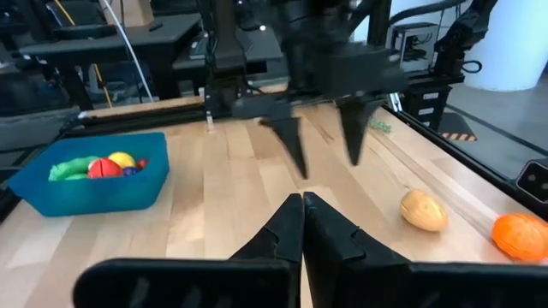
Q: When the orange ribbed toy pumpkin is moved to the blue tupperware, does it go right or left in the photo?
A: left
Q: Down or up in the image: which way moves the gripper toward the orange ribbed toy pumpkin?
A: down
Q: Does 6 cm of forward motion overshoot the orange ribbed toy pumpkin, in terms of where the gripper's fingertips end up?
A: No.
